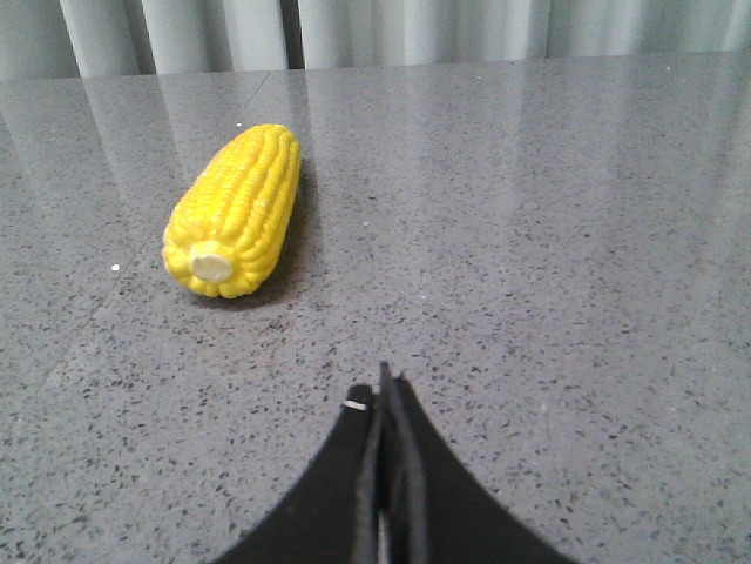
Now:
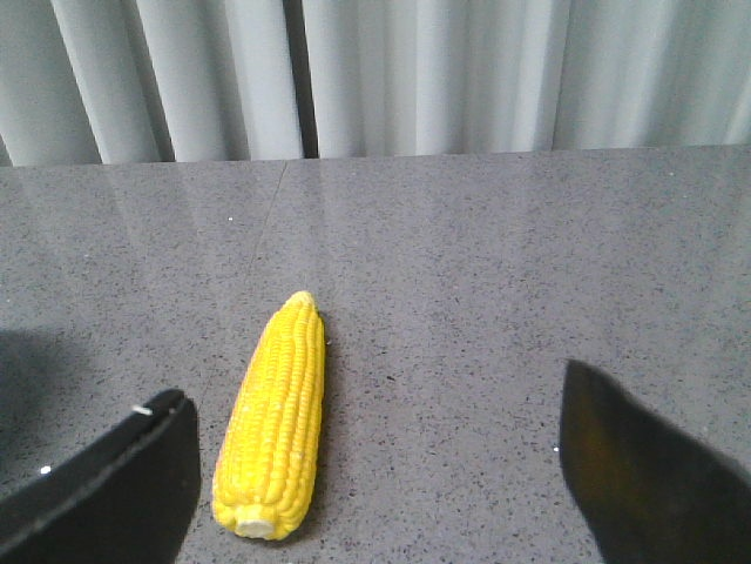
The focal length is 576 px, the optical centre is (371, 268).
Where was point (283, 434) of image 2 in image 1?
[246, 185]
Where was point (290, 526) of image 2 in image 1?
[252, 276]
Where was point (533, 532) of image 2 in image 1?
[529, 293]
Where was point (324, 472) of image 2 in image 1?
[296, 259]
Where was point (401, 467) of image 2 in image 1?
[382, 254]
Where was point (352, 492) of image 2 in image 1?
[326, 272]
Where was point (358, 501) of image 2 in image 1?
[332, 277]
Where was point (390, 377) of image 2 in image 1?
[372, 198]
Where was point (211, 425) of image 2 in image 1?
hidden
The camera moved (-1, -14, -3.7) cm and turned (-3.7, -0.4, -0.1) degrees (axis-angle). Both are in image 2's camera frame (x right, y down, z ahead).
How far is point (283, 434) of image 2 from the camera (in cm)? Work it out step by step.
Match in image 1: (246, 185)
Lens distortion: small
With the camera's turn undone = (246, 185) rotated by (3.7, 0.4, 0.1) degrees = (249, 147)
Disparity in y = 147 − 434 = -287 px
Pixels from centre = 147 − 268 = -121 px
Depth = (focal length × move down − pixels from centre × move ahead) / disparity = (576 × (-14) − (-121) × (-3.7)) / (-287) = (-8064 − 447.7) / (-287) = -8511.7 / (-287) = 29.7 cm
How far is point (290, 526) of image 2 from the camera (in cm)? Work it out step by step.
Match in image 1: (252, 276)
Lens distortion: small
With the camera's turn undone = (252, 276) rotated by (3.7, 0.4, 0.1) degrees = (256, 239)
Disparity in y = 239 − 526 = -287 px
Pixels from centre = 239 − 268 = -29 px
Depth = (focal length × move down − pixels from centre × move ahead) / disparity = (576 × (-14) − (-29) × (-3.7)) / (-287) = (-8064 − 107.3) / (-287) = -8171.3 / (-287) = 28.5 cm
